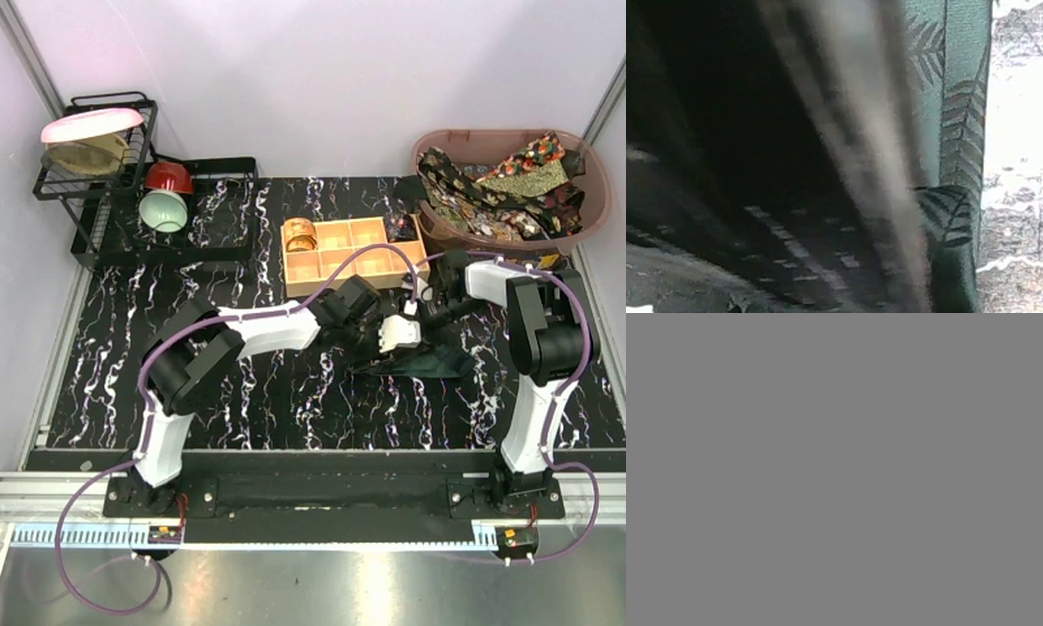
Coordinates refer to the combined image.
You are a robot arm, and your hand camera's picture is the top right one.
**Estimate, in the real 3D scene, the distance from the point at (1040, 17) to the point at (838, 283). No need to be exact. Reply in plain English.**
The vector from the point at (1040, 17) to the point at (838, 283) has a length of 0.10 metres.

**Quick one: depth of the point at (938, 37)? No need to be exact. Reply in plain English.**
Relative to the camera, the point at (938, 37) sits at a depth of 0.14 metres.

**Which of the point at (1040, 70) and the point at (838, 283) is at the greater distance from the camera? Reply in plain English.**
Measured from the camera, the farther of the point at (1040, 70) and the point at (838, 283) is the point at (1040, 70).

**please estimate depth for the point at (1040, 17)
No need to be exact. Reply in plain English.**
The range from the camera to the point at (1040, 17) is 0.15 metres.

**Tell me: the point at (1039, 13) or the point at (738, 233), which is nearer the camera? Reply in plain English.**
Of the point at (738, 233) and the point at (1039, 13), the one nearer the lens is the point at (738, 233).

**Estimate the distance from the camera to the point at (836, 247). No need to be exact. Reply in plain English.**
The image puts the point at (836, 247) at a depth of 0.08 metres.

